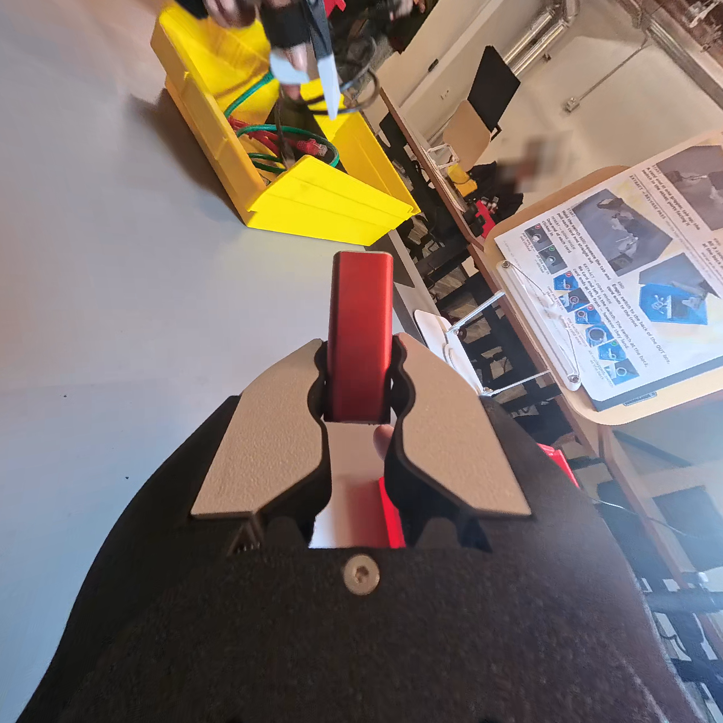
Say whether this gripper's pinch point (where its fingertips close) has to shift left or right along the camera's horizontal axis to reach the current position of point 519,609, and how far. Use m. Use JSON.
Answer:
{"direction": "right", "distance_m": 0.024}

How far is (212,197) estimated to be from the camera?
30.3cm

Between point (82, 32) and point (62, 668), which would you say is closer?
point (62, 668)

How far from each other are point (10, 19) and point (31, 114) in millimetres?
101

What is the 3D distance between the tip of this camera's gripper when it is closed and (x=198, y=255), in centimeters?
19.4

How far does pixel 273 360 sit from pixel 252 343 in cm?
2.2

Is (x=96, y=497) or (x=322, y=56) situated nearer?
(x=96, y=497)

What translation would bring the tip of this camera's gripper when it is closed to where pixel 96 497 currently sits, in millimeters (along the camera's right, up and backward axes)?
(-126, -73, -1)

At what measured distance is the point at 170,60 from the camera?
29.1 centimetres

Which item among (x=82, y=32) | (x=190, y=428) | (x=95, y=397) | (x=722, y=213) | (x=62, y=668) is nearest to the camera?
(x=62, y=668)

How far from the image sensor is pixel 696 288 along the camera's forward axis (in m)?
0.396

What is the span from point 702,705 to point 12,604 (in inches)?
168.97

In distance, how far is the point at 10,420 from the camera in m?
0.136

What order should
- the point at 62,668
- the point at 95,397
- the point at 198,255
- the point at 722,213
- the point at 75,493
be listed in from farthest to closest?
the point at 722,213
the point at 198,255
the point at 95,397
the point at 75,493
the point at 62,668

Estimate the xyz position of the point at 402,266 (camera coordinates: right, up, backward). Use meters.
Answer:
(0.083, 0.193, -0.618)

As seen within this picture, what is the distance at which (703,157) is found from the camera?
16.50 inches

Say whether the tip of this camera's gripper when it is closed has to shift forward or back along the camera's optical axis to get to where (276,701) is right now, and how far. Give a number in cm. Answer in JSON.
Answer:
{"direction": "back", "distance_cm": 10.6}

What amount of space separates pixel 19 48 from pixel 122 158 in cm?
9.3

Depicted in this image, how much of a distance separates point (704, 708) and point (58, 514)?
4433 millimetres

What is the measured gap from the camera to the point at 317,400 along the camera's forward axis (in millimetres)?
98

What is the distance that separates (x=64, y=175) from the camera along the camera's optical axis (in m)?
0.205

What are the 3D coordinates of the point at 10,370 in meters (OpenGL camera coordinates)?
(-0.166, -0.004, -0.144)

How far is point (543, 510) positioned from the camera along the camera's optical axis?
0.206ft

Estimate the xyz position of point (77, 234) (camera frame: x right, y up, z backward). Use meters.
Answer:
(-0.181, 0.081, -0.193)

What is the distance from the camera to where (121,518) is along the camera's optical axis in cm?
6.2

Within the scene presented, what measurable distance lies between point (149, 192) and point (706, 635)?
2.211 meters

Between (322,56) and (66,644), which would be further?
(322,56)
